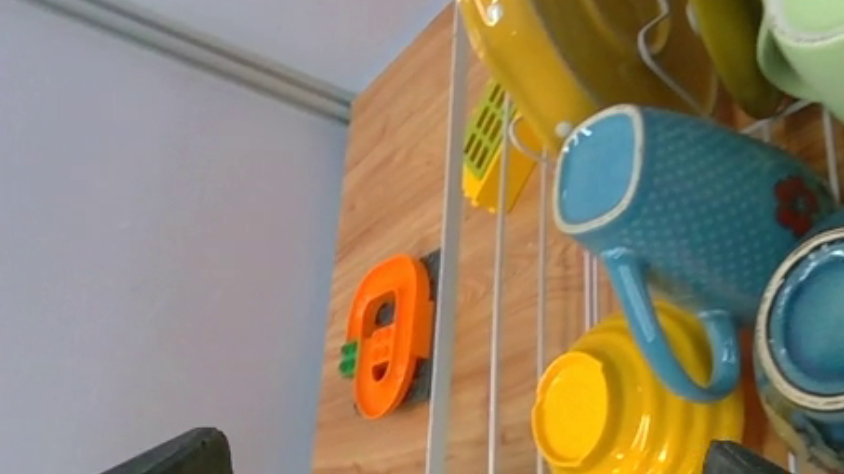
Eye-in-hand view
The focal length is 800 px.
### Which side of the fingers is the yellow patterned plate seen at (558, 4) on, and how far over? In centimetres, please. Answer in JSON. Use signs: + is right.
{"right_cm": 3.2}

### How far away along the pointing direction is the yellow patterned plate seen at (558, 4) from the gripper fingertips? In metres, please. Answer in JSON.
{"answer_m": 0.238}

